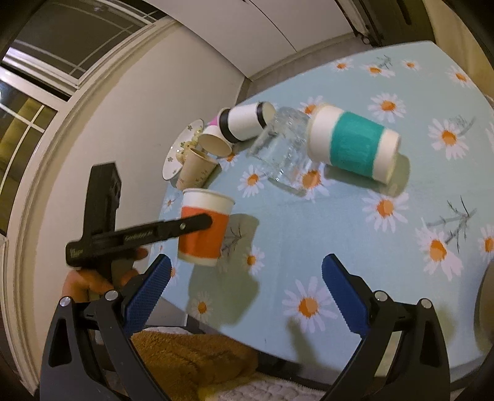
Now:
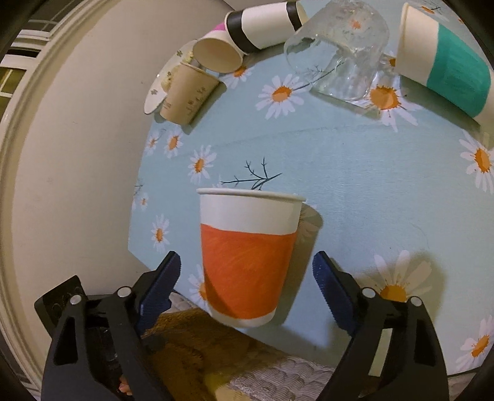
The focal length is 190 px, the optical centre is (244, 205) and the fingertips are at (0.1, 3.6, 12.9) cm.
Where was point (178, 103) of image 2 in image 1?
[188, 180]
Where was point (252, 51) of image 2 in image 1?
[238, 141]
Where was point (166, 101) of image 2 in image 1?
[180, 176]
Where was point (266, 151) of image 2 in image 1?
[241, 219]
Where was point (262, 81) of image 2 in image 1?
[243, 168]
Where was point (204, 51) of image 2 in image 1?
[205, 141]
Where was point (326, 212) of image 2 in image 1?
[271, 256]
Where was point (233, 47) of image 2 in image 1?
[224, 141]
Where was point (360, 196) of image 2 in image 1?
[289, 246]
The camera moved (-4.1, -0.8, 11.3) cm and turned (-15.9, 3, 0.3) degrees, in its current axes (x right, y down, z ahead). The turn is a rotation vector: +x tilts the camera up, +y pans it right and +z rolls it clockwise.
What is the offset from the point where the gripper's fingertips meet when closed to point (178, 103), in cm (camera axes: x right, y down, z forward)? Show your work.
In image 1: (188, 180)
Lens distortion: too large to triangulate
Depth ≈ 22.4 cm
Right of the camera ≈ -9.2 cm
Down from the camera ≈ -14.0 cm
Offset = (right, down, depth) - fingertips = (-9.2, -14.0, 22.4) - (0.1, 3.6, 12.9) = (-9.3, -17.6, 9.5) cm
Between the fingers? no
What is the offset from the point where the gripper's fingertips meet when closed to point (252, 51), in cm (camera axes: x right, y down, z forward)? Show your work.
In image 1: (238, 141)
Lens distortion: too large to triangulate
Depth ≈ 19.0 cm
Right of the camera ≈ 1.0 cm
Down from the camera ≈ -20.5 cm
Offset = (right, down, depth) - fingertips = (1.0, -20.5, 19.0) - (0.1, 3.6, 12.9) = (0.9, -24.1, 6.1) cm
Between the fingers? no
